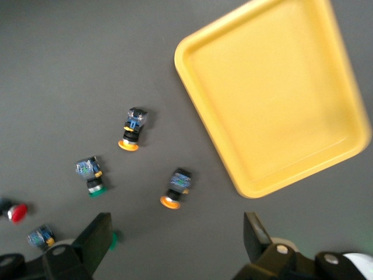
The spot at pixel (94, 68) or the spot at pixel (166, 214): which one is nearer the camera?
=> the spot at pixel (94, 68)
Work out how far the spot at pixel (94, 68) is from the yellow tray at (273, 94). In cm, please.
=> 34.2 centimeters
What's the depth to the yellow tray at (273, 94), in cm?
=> 42.5 centimeters
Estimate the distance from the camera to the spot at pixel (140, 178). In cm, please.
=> 48.4 centimeters
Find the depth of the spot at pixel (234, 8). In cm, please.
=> 38.9 centimeters
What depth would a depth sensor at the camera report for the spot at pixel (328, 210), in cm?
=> 49.4 centimeters
